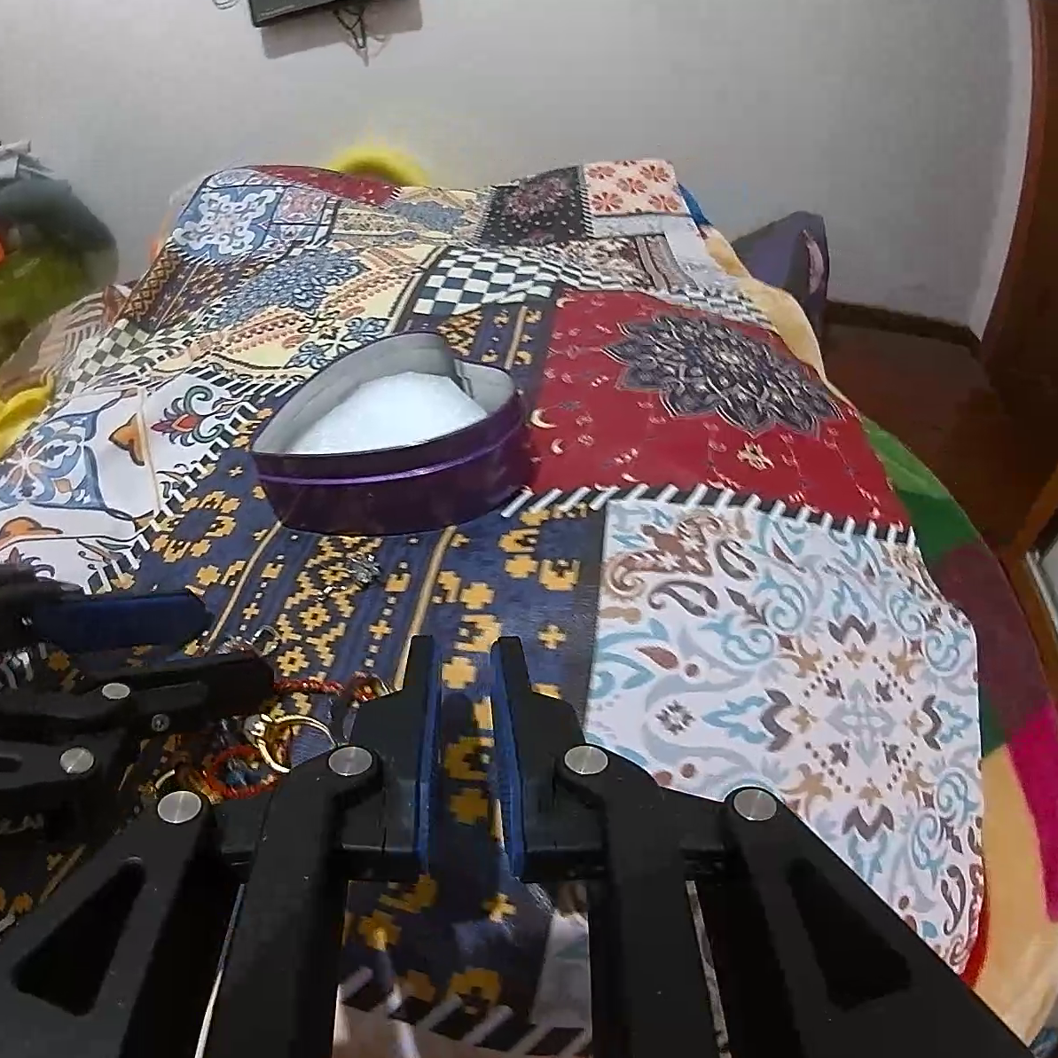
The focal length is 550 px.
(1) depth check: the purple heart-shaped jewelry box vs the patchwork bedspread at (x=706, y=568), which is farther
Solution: The purple heart-shaped jewelry box
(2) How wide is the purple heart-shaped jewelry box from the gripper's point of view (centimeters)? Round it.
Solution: ~10 cm
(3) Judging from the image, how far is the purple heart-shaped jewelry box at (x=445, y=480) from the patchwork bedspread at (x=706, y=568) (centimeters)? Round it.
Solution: ~9 cm
